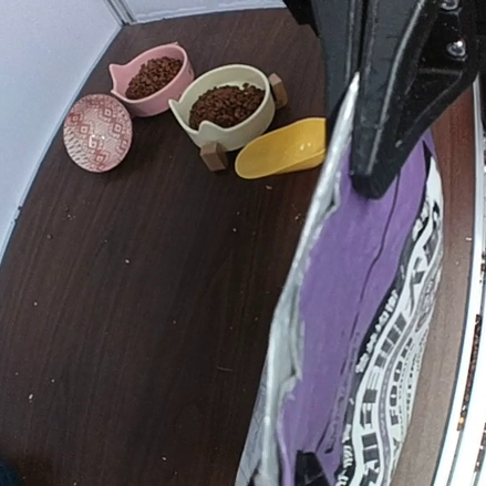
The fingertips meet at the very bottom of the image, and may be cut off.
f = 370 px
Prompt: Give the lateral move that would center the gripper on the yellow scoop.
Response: Right: 0.4 centimetres

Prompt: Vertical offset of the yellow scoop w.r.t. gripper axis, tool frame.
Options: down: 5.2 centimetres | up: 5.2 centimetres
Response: up: 5.2 centimetres

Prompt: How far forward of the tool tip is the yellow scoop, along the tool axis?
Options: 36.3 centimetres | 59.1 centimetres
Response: 36.3 centimetres

